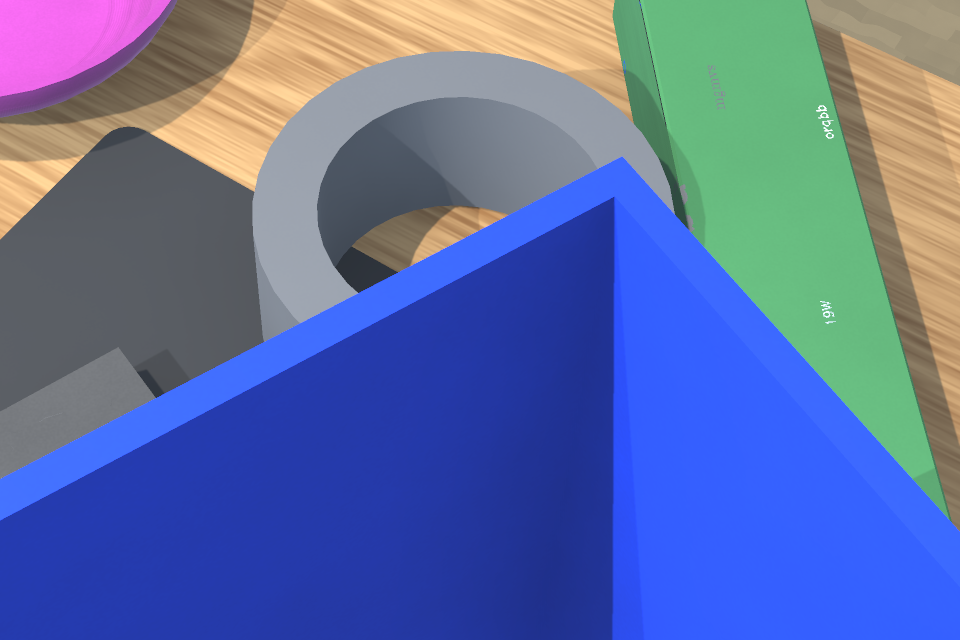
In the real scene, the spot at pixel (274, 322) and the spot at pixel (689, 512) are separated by 20.4 centimetres, point to point.
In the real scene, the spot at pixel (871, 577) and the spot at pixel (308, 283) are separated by 23.7 centimetres, point to point.
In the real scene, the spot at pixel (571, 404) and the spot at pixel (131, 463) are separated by 9.3 centimetres, point to point.
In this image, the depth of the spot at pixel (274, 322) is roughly 47.7 centimetres.
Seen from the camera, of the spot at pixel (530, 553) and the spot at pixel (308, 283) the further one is the spot at pixel (308, 283).
